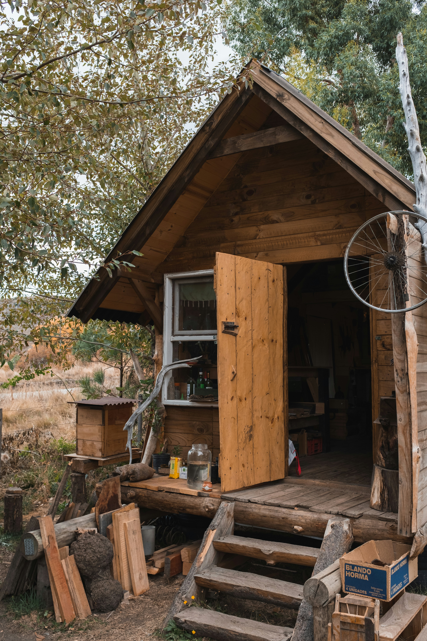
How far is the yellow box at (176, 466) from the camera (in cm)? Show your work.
Endpoints: (177, 457), (175, 478)
Actual size ≈ 23.6 cm
Apparent size = √((177 - 175)² + (478 - 457)²) = 21 px
Focal length ≈ 530 px
Depth = focal length × actual size / apparent size = 530 × 23.6 / 21 = 595.6 cm
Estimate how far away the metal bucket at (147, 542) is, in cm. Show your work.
Endpoints: (148, 525), (148, 555)
Actual size ≈ 30.6 cm
Apparent size = 555 - 525 = 30 px
Depth = focal length × actual size / apparent size = 530 × 30.6 / 30 = 540.6 cm
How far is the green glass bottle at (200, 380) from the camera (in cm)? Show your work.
Endpoints: (201, 370), (199, 388)
Actual size ≈ 21.0 cm
Apparent size = √((201 - 199)² + (388 - 370)²) = 18 px
Depth = focal length × actual size / apparent size = 530 × 21.0 / 18 = 618.3 cm
